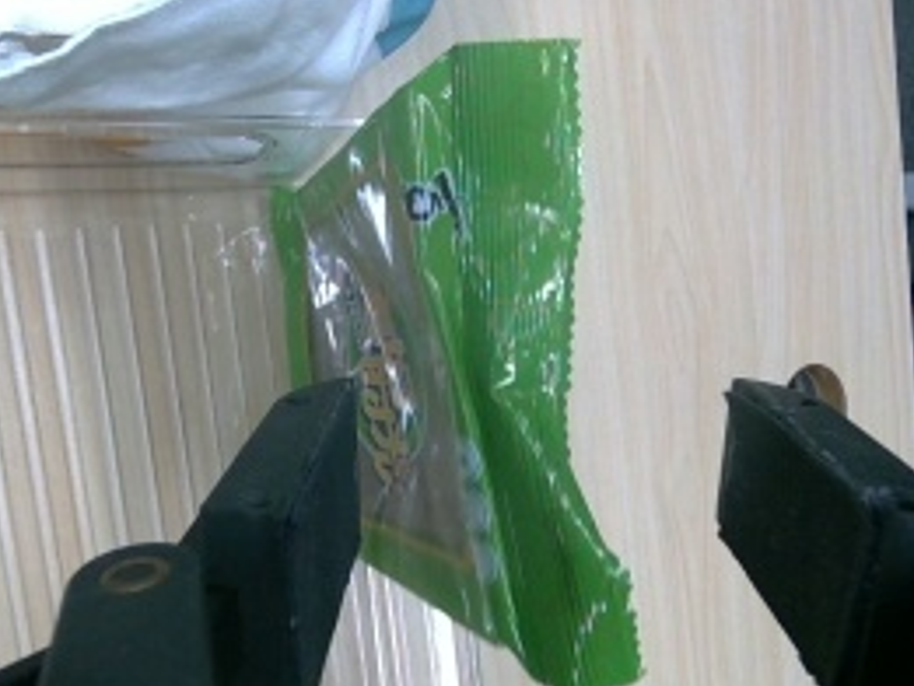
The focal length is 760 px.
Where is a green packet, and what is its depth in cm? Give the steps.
Pixel: (428, 229)
Edges: (417, 79), (477, 632)
Size in the image = √((477 - 417)² + (632 - 79)²) = 556 px
True size ≈ 10.4 cm
Depth = focal length × true size / size in the image = 760 × 10.4 / 556 = 14.2 cm
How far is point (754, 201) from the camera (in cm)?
35.4
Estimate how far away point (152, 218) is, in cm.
23.7
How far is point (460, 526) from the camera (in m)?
0.145
